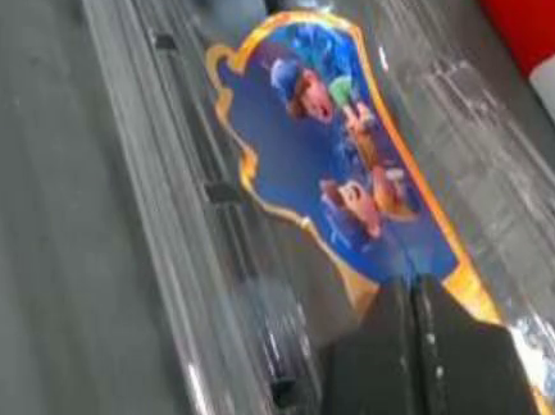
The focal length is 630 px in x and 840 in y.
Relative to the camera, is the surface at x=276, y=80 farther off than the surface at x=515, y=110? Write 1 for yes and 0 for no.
0
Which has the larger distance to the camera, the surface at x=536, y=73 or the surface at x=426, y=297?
The surface at x=536, y=73
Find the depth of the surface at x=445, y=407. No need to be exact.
0.10 m
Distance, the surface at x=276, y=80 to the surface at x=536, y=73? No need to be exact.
0.19 m
